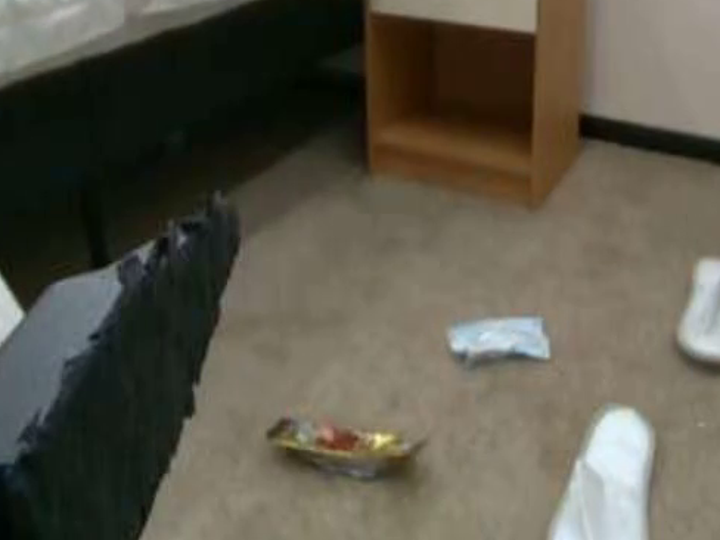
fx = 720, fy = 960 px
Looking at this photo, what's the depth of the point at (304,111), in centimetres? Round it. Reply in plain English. The point at (304,111) lies at roughly 191 cm from the camera.
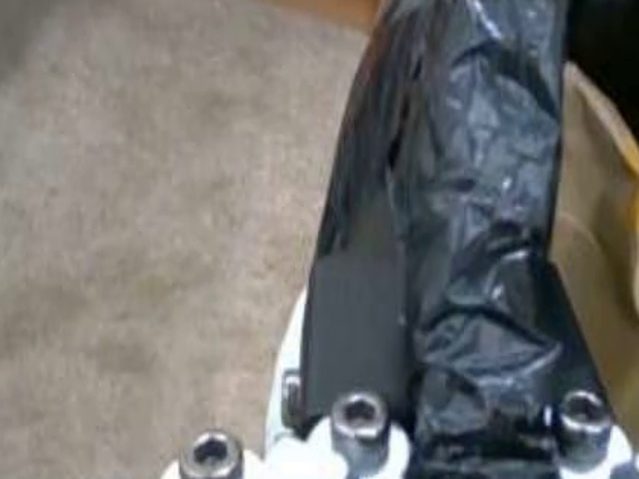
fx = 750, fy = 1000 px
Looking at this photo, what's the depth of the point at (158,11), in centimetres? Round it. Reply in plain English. The point at (158,11) lies at roughly 104 cm from the camera.
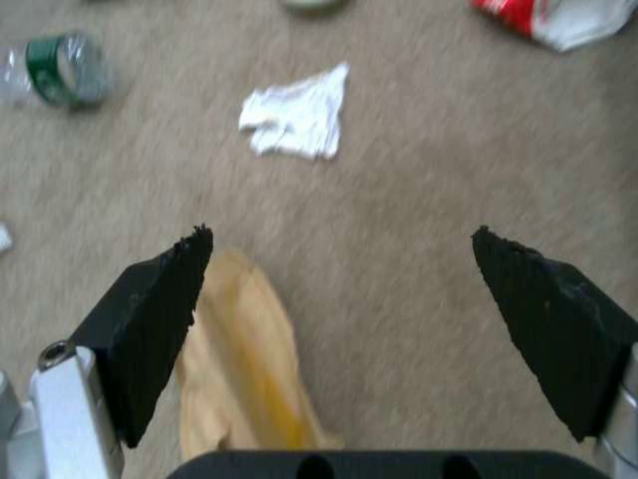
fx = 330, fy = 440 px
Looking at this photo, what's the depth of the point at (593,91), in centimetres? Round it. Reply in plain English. The point at (593,91) lies at roughly 31 cm from the camera.
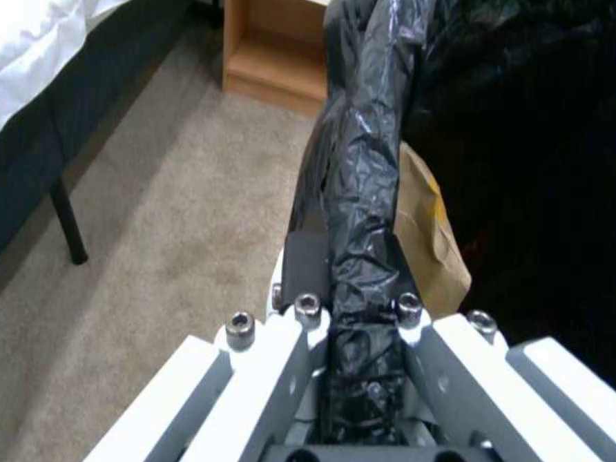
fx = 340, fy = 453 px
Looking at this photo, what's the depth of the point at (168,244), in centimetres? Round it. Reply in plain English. The point at (168,244) lies at roughly 72 cm from the camera.
